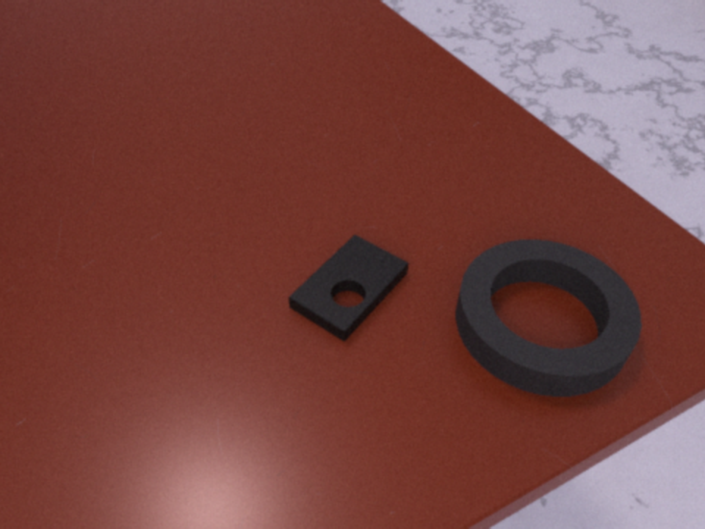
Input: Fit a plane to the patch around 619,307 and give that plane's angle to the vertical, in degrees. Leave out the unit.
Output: 90
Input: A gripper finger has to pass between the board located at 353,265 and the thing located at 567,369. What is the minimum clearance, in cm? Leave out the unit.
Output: 4.1
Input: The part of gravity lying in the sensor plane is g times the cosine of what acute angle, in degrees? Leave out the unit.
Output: 47
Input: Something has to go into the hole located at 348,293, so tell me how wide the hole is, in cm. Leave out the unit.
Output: 2.4
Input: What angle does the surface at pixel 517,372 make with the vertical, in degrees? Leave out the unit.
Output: 1
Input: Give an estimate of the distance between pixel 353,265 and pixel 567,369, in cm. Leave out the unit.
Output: 16.0
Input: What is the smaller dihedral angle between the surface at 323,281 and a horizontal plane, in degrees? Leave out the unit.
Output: 1
